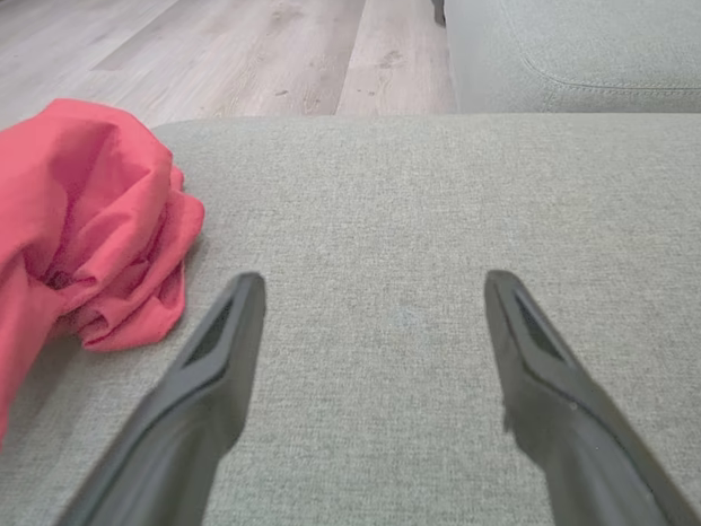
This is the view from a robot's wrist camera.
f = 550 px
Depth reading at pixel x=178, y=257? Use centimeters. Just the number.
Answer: 26.4
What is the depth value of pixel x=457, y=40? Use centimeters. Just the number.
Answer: 103.5
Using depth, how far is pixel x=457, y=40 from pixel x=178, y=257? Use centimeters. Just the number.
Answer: 92.6
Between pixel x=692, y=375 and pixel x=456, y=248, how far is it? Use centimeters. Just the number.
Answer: 11.2
